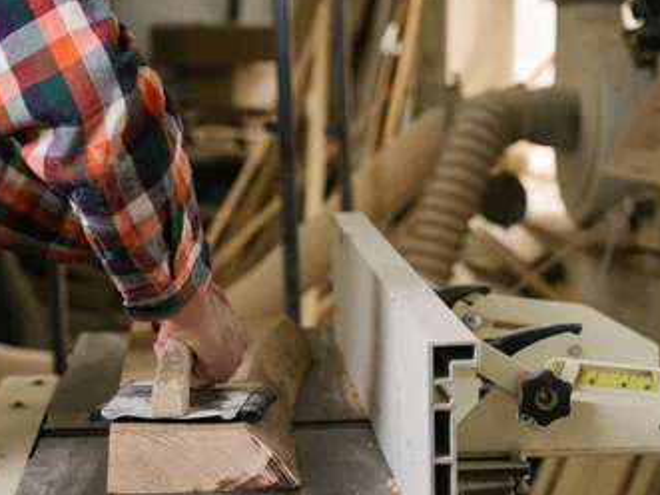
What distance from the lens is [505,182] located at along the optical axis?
2539mm

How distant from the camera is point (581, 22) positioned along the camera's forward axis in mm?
2270

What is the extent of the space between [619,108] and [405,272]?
3.83 feet

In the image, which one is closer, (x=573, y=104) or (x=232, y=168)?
(x=573, y=104)

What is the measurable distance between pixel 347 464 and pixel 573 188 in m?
1.37

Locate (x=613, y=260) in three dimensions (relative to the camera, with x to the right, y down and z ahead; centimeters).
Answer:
(58, 3, 254)

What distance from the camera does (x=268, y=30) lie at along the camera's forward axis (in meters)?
5.54

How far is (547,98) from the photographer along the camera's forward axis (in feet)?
7.89

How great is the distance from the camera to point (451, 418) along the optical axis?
2.90ft

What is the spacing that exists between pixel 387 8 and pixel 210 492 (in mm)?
3211

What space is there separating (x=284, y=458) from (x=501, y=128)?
145 centimetres

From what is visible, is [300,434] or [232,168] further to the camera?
[232,168]

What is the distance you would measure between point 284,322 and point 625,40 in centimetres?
106

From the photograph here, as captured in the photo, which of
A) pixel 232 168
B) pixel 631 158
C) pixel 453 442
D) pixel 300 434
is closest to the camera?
pixel 453 442

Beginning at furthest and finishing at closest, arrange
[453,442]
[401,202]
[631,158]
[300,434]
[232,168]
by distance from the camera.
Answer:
[232,168] → [401,202] → [631,158] → [300,434] → [453,442]

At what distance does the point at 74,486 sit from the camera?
3.53ft

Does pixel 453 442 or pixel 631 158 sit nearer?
pixel 453 442

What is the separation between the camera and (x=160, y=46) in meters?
5.66

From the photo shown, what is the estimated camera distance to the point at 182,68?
18.4 feet

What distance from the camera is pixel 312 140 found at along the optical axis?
3789mm

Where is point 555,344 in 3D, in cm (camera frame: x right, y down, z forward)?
(24, 10, 130)

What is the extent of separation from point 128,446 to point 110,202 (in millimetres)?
224

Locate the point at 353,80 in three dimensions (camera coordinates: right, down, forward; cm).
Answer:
(9, -61, 450)
